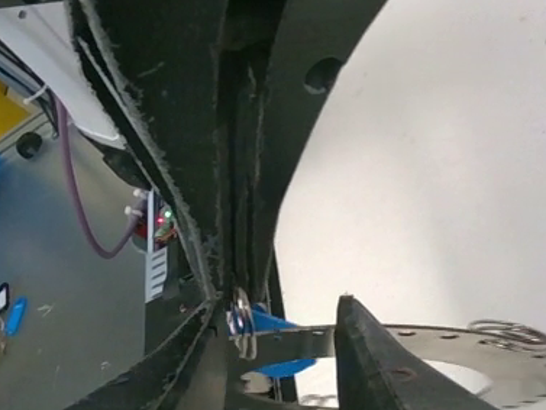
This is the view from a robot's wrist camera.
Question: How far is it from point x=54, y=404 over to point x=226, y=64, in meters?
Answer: About 0.584 meters, straight-line.

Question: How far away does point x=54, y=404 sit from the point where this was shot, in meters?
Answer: It's about 0.614 meters away.

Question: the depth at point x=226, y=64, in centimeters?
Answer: I'd say 11.6 centimeters.

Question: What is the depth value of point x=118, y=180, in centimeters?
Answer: 74.6 centimeters from the camera.

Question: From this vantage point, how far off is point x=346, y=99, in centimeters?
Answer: Looks like 59.6 centimeters.

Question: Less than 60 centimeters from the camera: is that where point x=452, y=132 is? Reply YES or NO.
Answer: YES.

